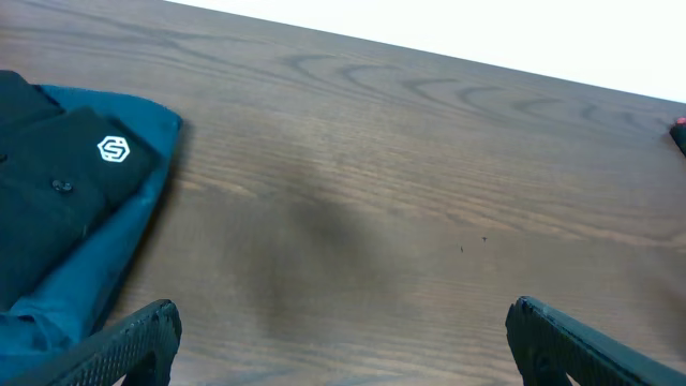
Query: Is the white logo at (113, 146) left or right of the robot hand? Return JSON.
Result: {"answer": "left"}
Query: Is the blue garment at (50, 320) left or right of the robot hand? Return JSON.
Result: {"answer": "left"}
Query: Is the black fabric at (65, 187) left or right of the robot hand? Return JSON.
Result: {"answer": "left"}
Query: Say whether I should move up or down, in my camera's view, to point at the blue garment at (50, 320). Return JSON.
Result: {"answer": "down"}
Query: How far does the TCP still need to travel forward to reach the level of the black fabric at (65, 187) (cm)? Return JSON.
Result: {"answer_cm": 16.0}
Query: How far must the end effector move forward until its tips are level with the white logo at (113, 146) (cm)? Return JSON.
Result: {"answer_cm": 21.0}
